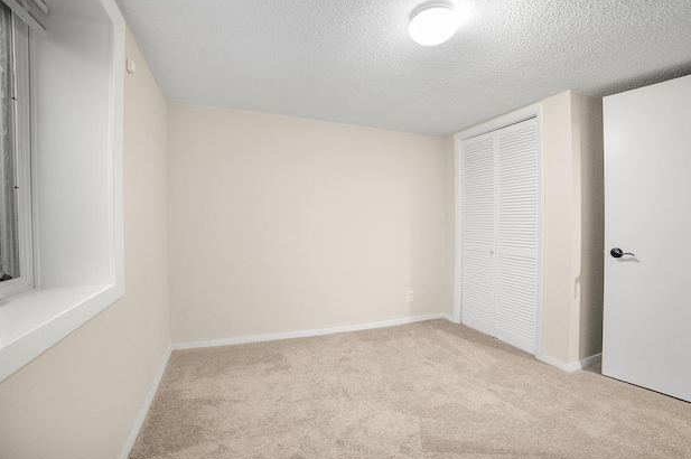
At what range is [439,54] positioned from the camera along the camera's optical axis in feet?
6.11

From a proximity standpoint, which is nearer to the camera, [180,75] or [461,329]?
[180,75]

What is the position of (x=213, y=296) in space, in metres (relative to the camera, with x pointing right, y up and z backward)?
(-1.26, -0.64, -2.86)

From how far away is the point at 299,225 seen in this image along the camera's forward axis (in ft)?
10.2

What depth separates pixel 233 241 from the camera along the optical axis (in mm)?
2904

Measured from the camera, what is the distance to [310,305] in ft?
10.4

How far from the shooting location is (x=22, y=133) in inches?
47.7

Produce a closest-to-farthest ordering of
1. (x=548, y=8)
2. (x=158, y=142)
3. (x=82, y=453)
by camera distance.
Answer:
1. (x=82, y=453)
2. (x=548, y=8)
3. (x=158, y=142)

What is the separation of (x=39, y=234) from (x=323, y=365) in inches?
78.3

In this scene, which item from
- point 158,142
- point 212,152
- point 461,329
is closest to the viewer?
point 158,142

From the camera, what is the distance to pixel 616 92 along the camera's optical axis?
2385 mm

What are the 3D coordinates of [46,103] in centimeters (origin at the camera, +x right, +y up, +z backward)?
(-127, 54, -127)

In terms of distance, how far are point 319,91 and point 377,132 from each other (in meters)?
1.15

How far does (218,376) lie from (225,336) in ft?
2.09

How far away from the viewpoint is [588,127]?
2.44 metres

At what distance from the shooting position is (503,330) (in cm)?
299

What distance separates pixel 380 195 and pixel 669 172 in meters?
2.32

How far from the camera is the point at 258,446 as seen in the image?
1589 millimetres

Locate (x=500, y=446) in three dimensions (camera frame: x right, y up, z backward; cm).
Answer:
(82, -115, -157)

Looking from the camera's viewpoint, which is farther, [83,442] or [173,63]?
[173,63]

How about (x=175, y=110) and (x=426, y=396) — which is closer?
(x=426, y=396)

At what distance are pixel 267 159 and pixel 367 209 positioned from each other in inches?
47.9

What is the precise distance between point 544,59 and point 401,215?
6.52 feet
